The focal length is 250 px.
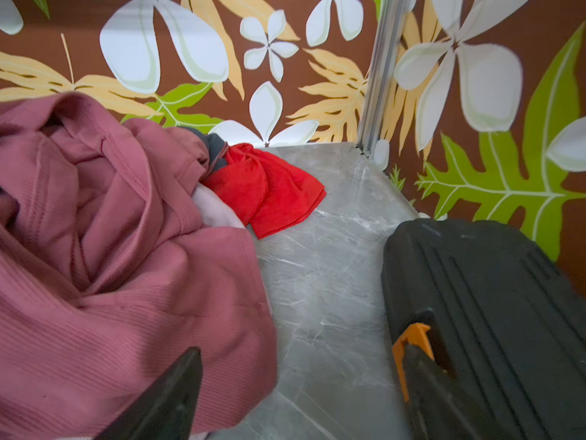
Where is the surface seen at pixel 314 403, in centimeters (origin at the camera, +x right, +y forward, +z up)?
(1.7, 19.0, -13.2)

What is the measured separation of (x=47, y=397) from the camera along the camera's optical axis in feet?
0.38

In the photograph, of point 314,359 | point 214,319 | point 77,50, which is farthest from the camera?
point 77,50

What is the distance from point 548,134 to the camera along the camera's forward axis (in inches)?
8.88

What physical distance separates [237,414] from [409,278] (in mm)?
153

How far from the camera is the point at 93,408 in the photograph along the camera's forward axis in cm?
12.1

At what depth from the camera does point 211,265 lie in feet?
0.64

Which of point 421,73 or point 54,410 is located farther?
point 421,73

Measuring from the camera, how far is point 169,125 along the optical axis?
0.47m

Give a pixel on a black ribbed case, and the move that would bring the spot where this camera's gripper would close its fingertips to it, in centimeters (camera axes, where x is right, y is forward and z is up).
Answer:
[501, 304], offset (15.2, 8.1, -0.8)

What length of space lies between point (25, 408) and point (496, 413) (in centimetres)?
23.2

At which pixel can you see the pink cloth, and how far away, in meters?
[83,248], 0.148 meters

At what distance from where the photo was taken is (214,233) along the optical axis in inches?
8.41

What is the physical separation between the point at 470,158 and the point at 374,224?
0.483ft

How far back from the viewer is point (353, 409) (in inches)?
7.38

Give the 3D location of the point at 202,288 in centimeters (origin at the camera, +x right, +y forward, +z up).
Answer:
(-6.3, 17.7, -4.5)

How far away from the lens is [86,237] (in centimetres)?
15.0

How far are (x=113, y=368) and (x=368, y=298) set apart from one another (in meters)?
0.21

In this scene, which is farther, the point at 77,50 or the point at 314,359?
the point at 77,50
